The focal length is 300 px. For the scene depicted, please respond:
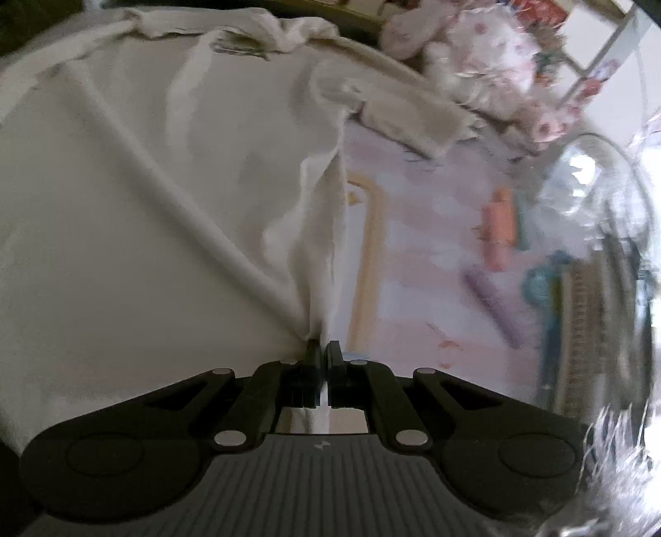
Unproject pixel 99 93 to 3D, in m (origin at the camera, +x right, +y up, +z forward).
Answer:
(-0.201, 0.167, 0.192)

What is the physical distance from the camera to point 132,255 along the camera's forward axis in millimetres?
145

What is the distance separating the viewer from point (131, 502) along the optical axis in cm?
3.3

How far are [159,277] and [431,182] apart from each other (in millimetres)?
217

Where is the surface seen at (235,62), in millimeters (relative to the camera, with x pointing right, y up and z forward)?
(-85, 216, 252)

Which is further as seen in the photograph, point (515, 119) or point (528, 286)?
point (515, 119)

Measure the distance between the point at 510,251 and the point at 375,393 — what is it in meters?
0.228

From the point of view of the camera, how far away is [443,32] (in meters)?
0.287

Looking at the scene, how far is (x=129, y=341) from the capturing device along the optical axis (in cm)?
12.8

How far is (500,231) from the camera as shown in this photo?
9.01 inches

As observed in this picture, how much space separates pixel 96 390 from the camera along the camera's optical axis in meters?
0.113

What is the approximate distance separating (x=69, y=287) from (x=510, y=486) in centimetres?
19.5

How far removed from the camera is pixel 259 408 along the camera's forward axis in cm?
6.8

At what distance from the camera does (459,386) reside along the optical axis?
0.251 ft

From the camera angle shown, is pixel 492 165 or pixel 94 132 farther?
pixel 492 165

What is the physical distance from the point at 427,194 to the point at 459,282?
0.078 meters

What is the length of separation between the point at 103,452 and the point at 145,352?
9.4 centimetres

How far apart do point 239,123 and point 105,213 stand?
121mm

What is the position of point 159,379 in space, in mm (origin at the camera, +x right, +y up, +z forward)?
(-74, -48, 125)

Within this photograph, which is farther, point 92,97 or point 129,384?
point 92,97

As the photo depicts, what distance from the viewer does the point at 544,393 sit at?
179mm

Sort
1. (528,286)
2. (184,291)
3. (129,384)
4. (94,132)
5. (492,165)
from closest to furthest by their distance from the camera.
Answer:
1. (129,384)
2. (184,291)
3. (94,132)
4. (528,286)
5. (492,165)

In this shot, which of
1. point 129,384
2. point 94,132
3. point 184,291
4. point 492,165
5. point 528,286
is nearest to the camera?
point 129,384
